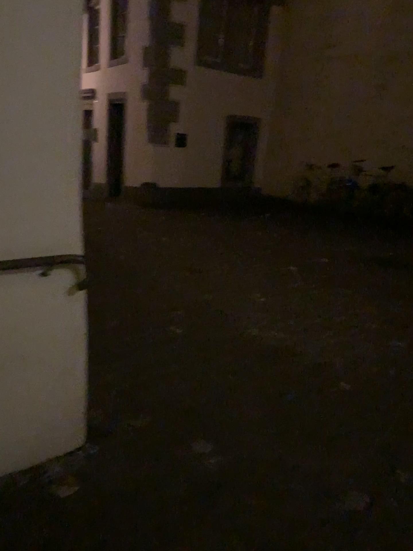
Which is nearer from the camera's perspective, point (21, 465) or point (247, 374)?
point (21, 465)

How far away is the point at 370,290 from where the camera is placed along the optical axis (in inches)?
174

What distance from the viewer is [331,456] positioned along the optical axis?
200 cm

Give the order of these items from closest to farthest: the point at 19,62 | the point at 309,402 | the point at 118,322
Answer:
1. the point at 19,62
2. the point at 309,402
3. the point at 118,322

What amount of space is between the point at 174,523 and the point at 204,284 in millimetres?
2754

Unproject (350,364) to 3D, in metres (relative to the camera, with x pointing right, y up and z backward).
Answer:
(0.93, -0.60, -2.92)

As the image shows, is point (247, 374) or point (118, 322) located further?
point (118, 322)

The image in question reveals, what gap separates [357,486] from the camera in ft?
6.02

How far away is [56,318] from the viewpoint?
1.75 metres

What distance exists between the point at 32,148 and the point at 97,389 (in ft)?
4.32

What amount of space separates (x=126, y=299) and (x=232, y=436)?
1838 mm

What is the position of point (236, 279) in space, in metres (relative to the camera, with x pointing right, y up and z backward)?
(0.30, -0.10, -4.48)

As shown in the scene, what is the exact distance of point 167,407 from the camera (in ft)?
7.46

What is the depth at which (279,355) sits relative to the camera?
9.73 ft

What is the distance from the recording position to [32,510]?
1.66 metres

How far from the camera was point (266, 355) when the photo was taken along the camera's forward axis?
2.95m

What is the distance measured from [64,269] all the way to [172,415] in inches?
36.9

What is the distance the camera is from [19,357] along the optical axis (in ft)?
5.67

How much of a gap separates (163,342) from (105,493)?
1295 millimetres

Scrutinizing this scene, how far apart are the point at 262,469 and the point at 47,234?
1275 mm

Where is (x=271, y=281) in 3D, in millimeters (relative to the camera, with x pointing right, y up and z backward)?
(644, -123, -4500)

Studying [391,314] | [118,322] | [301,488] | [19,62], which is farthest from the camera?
[391,314]

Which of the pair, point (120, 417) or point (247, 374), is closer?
point (120, 417)
